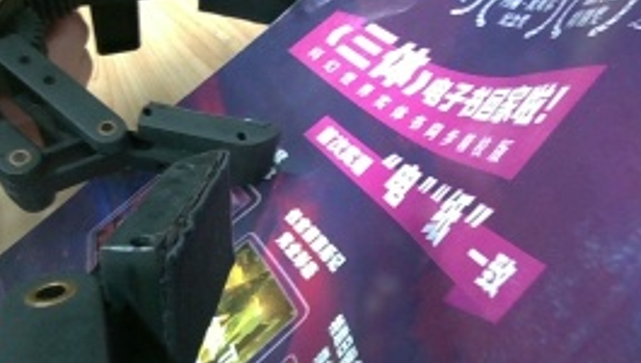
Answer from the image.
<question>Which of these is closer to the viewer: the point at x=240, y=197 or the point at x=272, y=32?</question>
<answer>The point at x=240, y=197</answer>
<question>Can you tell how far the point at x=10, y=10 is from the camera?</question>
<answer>6.4 in</answer>
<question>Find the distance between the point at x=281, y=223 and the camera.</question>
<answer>6.1 in</answer>
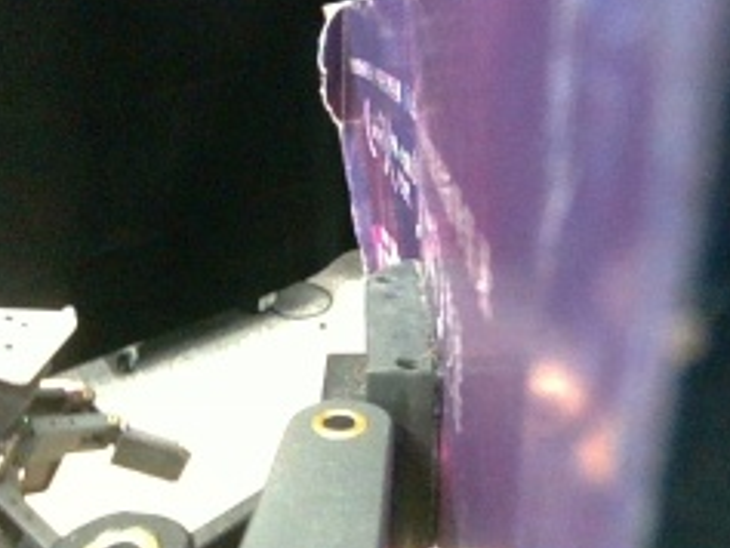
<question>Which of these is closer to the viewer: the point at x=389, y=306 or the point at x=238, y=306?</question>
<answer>The point at x=389, y=306</answer>
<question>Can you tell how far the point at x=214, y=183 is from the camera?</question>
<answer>58.5 in</answer>
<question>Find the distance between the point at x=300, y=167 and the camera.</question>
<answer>63.4 in</answer>
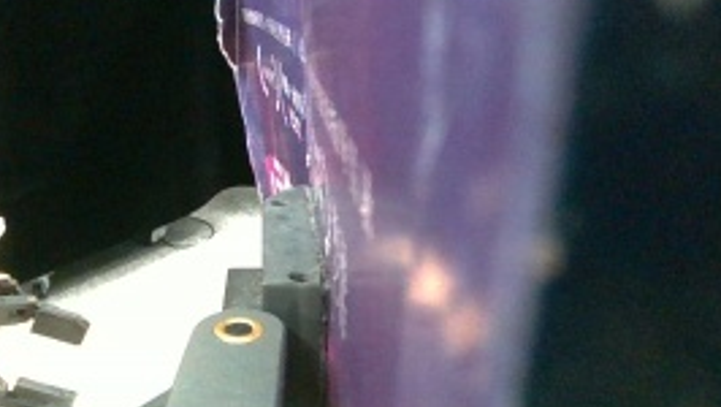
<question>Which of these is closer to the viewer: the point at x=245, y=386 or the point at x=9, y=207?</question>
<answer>The point at x=245, y=386</answer>
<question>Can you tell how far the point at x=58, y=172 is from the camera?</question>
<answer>55.1 in</answer>
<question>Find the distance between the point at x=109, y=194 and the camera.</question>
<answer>60.5 in</answer>
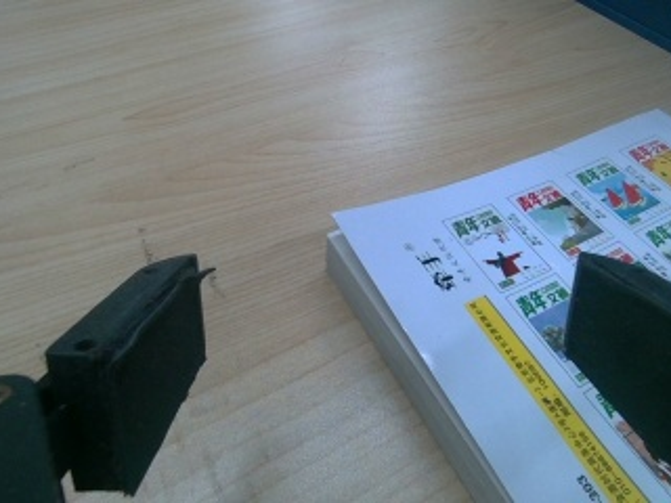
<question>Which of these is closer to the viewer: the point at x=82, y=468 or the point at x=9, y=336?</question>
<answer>The point at x=82, y=468</answer>
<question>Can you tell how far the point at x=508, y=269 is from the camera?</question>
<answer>6.2 in</answer>
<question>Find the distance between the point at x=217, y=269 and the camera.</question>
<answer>7.1 in</answer>
